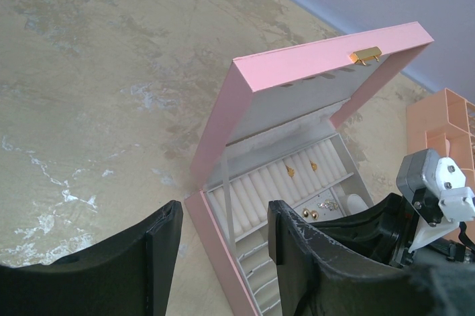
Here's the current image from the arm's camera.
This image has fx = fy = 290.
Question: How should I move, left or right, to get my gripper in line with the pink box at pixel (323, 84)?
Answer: right

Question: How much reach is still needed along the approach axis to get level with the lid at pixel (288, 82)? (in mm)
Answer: 81

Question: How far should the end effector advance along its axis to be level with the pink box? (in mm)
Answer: 156

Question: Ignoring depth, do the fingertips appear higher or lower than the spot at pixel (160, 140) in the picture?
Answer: lower

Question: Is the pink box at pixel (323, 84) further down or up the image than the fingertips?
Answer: up

